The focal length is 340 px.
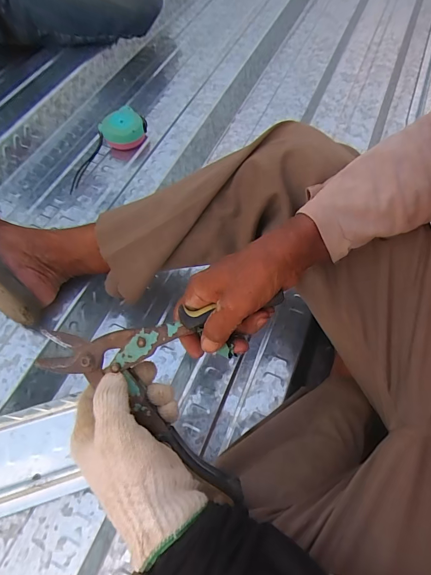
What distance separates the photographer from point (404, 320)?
13.96 inches

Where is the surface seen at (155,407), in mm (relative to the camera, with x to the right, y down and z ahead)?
(-57, 114, 317)

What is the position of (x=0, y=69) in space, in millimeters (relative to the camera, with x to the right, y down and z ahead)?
(-453, -459, 707)

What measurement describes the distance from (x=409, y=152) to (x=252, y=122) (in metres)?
0.502

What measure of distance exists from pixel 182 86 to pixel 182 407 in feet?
2.076

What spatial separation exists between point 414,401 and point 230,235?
0.265 metres

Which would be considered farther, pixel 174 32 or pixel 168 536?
pixel 174 32

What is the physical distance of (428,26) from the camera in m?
0.971

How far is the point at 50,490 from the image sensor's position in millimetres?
382

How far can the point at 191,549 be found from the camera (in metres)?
0.229

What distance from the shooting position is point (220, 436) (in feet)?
1.390

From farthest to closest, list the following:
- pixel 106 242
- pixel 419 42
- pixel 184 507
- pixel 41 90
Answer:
pixel 419 42 > pixel 41 90 > pixel 106 242 > pixel 184 507

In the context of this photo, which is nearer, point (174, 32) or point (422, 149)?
point (422, 149)

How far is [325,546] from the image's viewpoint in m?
0.272

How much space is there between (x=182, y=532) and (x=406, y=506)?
0.183m

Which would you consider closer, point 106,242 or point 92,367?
point 92,367

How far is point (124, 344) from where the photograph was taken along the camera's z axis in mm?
318

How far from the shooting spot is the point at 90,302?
0.504 meters

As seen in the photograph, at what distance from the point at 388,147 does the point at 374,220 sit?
7.4 centimetres

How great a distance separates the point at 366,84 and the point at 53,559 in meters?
1.005

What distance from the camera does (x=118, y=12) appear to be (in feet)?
2.189

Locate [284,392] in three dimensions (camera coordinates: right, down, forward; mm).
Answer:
(92, 141, 452)

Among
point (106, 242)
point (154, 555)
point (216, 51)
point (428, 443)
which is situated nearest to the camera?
point (154, 555)
